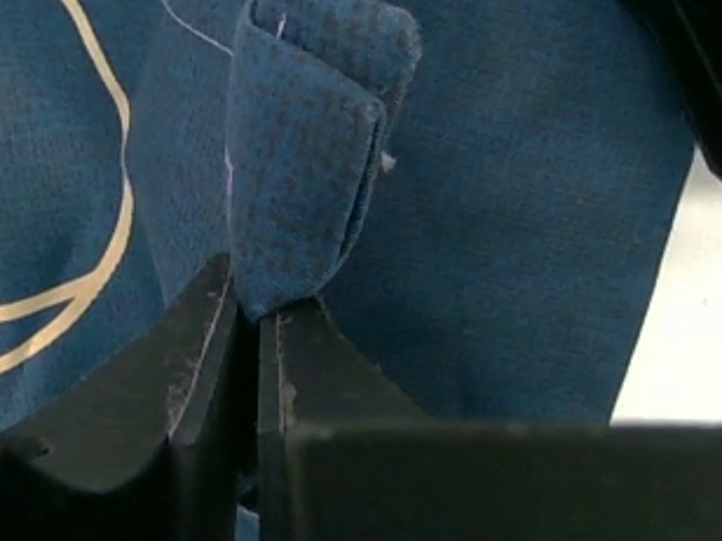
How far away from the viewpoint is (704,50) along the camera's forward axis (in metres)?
0.225

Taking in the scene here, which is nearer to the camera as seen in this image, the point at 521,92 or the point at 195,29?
the point at 195,29

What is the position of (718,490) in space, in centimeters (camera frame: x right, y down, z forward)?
(1.3, 0.8, 3.5)

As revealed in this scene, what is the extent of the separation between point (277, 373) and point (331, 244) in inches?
1.04

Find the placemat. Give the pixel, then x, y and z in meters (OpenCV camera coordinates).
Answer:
(491, 64), at (0.037, -0.059, 0.261)

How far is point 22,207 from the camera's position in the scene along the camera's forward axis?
0.250 m

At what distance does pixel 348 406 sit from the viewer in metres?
0.087

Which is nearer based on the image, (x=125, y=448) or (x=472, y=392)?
(x=125, y=448)

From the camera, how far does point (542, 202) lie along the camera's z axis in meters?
0.267

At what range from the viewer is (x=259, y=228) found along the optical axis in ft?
0.384

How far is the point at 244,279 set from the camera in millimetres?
119

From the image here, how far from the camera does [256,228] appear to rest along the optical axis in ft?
0.384

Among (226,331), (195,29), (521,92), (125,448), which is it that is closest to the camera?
(125,448)

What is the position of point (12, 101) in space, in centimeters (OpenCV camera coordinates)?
(-9.8, -4.7, 24.8)

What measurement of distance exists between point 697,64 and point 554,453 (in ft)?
0.710

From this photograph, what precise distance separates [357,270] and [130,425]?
18.6 cm

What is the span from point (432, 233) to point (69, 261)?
104mm

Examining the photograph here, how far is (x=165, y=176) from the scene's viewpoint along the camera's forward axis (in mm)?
242
